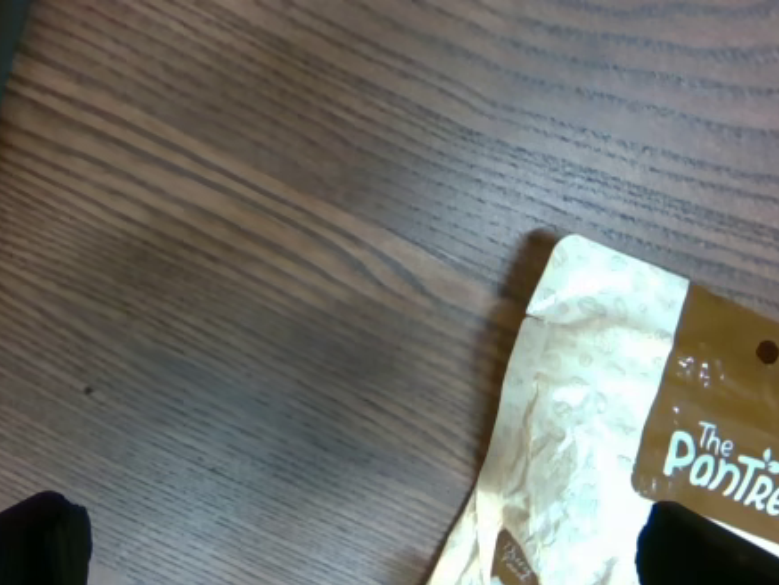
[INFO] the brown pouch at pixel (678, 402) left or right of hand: Right.
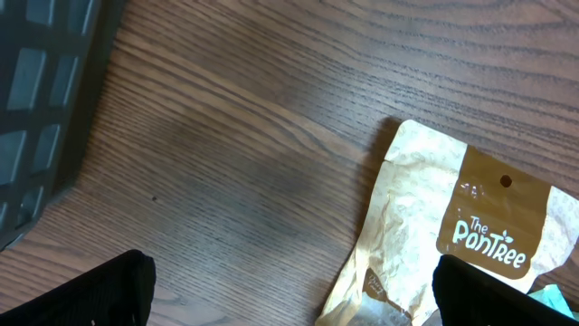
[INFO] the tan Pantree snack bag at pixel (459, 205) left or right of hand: Right.
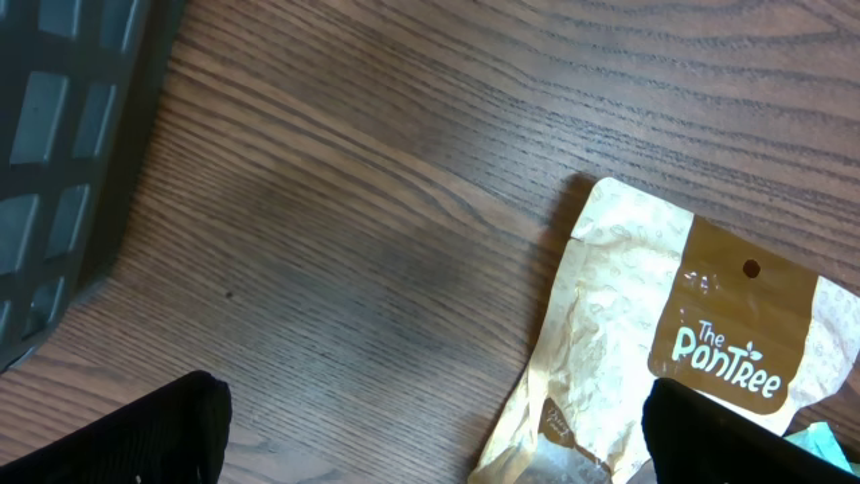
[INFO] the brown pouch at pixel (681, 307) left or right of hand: Right.
